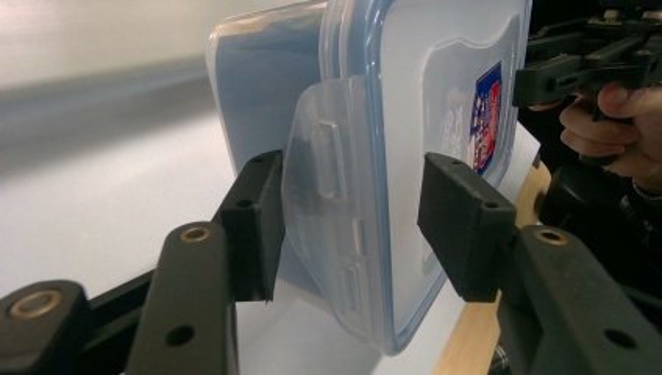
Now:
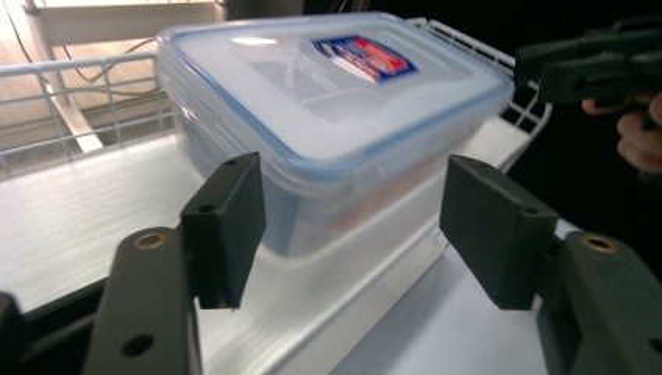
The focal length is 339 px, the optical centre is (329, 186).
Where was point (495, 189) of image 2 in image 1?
on the gripper
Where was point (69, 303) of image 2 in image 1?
on the gripper
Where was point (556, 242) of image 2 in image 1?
on the gripper
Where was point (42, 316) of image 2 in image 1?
on the gripper
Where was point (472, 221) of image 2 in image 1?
on the gripper
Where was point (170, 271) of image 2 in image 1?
on the gripper
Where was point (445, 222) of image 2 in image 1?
on the gripper
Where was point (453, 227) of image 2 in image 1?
on the gripper
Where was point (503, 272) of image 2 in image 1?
on the gripper
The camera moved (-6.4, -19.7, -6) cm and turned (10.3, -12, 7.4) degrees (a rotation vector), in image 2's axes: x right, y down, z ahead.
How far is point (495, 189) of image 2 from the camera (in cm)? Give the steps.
Same point in image 1: it moves with the camera, so can't triangulate
Depth: about 8.4 cm
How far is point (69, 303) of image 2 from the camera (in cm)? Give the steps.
Same point in image 1: it moves with the camera, so can't triangulate
Depth: about 6.4 cm
